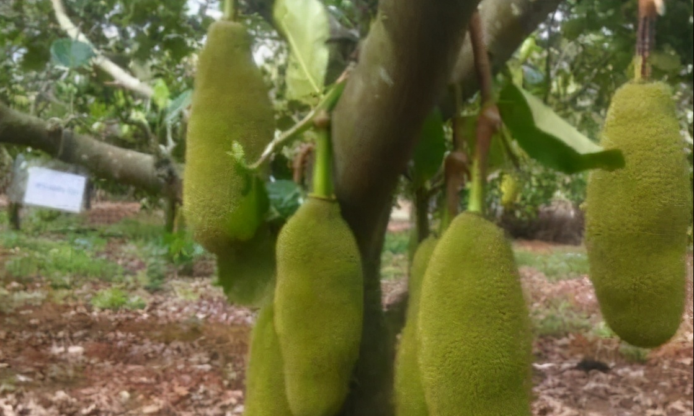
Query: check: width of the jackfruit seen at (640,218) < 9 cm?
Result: No
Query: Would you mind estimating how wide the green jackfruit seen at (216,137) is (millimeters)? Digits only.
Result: 104
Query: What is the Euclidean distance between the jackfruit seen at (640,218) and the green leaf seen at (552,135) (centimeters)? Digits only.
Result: 17.3
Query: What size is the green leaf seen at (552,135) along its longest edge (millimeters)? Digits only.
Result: 148
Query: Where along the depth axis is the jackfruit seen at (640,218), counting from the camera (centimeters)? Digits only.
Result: 97.9
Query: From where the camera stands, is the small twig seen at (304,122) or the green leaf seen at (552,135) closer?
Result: green leaf
